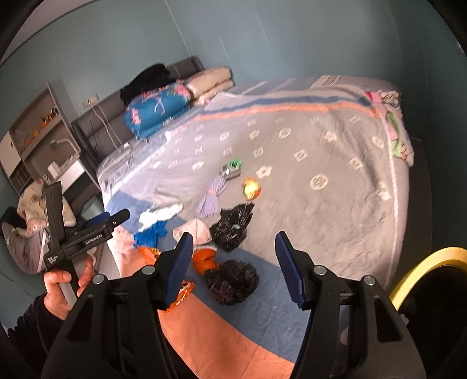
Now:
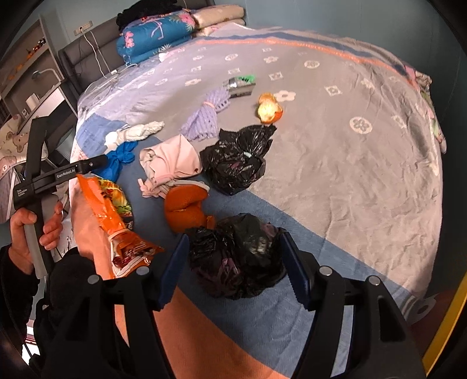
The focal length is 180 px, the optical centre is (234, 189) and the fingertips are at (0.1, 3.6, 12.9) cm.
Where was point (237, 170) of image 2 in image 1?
[229, 238]
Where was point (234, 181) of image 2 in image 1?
[229, 244]
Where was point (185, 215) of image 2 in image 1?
[205, 264]
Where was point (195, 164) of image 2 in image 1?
[207, 236]
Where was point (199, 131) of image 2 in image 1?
[207, 212]
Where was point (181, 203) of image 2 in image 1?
[201, 258]
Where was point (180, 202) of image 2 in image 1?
[201, 257]
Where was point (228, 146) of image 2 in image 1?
[223, 225]
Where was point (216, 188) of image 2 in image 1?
[221, 248]
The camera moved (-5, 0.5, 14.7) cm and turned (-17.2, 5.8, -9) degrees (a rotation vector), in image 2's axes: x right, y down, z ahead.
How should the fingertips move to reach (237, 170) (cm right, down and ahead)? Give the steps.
Match in image 1: (229, 238)
Lens distortion: small
Corrected for the turn = (229, 238) rotated by (17.2, -5.8, 9) degrees = (208, 180)
Shift in x = 208 − 237 = -29 px
Pixels from centre = 208 − 234 = -26 px
Depth = (focal length × move right − pixels from centre × move ahead) ÷ shift = (180 × (-5) − (-26) × 14.7) ÷ (-29) = (-900 − (-382.2)) ÷ (-29) = -517.8 ÷ (-29) = 17.9 cm
Right of the camera = (x − centre x) × depth ÷ focal length = (237 − 234) × 17.9 ÷ 180 = 0.3 cm
Down from the camera = (y − centre y) × depth ÷ focal length = (170 − 189) × 17.9 ÷ 180 = -1.9 cm
From the fingertips = (right, down, depth) − fingertips = (0.3, -1.9, 17.9) − (0.1, 3.6, 12.9) = (0.2, -5.5, 5.0) cm
If I closed now, would that point be between the fingertips? no
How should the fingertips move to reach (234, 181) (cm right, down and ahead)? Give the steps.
Match in image 1: (229, 244)
Lens distortion: small
Corrected for the turn = (229, 244) rotated by (17.2, -5.8, 9) degrees = (207, 186)
Shift in x = 207 − 234 = -27 px
Pixels from centre = 207 − 234 = -27 px
Depth = (focal length × move right − pixels from centre × move ahead) ÷ shift = (180 × (-5) − (-27) × 14.7) ÷ (-27) = (-900 − (-396.9)) ÷ (-27) = -503.1 ÷ (-27) = 18.6 cm
Right of the camera = (x − centre x) × depth ÷ focal length = (234 − 234) × 18.6 ÷ 180 = 0.0 cm
Down from the camera = (y − centre y) × depth ÷ focal length = (181 − 189) × 18.6 ÷ 180 = -0.8 cm
From the fingertips = (right, down, depth) − fingertips = (0.0, -0.8, 18.6) − (0.1, 3.6, 12.9) = (-0.1, -4.4, 5.7) cm
If I closed now, would that point be between the fingertips? no
